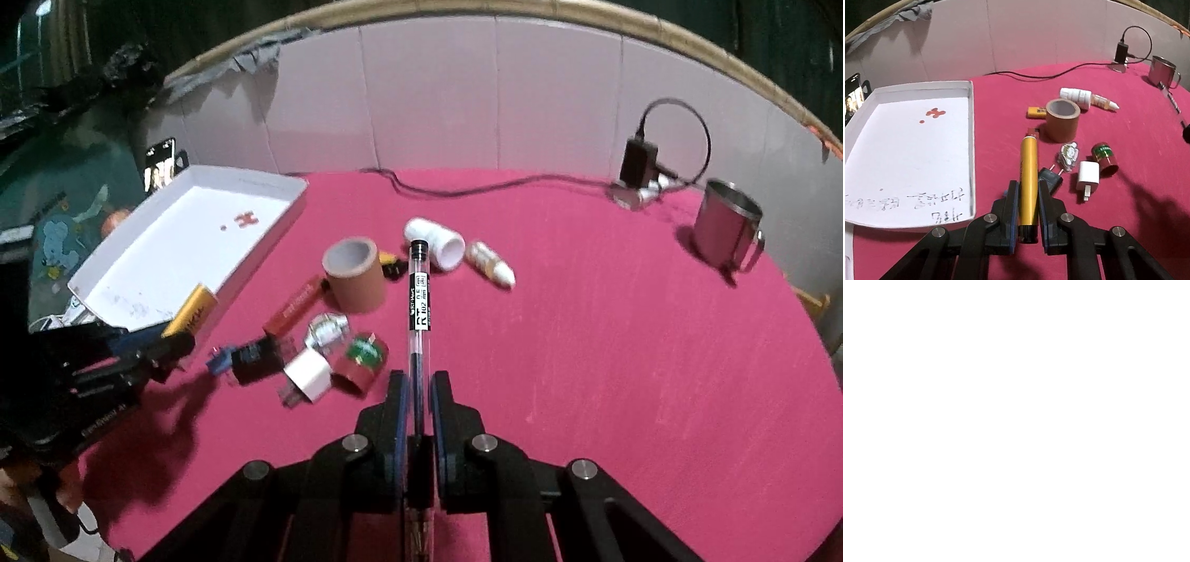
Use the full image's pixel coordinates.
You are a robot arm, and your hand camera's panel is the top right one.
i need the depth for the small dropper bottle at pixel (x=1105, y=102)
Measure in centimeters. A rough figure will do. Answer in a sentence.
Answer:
Relative to the camera, the small dropper bottle at pixel (x=1105, y=102) sits at a depth of 30 centimeters.
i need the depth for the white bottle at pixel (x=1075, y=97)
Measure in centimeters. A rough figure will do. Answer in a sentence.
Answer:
Relative to the camera, the white bottle at pixel (x=1075, y=97) sits at a depth of 29 centimeters.
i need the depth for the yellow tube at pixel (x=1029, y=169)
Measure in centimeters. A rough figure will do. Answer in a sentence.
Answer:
Relative to the camera, the yellow tube at pixel (x=1029, y=169) sits at a depth of 11 centimeters.
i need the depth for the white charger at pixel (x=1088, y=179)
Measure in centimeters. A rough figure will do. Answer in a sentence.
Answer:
Relative to the camera, the white charger at pixel (x=1088, y=179) sits at a depth of 18 centimeters.
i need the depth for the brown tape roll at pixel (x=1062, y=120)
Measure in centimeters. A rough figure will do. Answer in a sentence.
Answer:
Relative to the camera, the brown tape roll at pixel (x=1062, y=120) sits at a depth of 22 centimeters.
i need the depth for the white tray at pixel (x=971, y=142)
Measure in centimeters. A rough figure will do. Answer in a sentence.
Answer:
Relative to the camera, the white tray at pixel (x=971, y=142) sits at a depth of 23 centimeters.
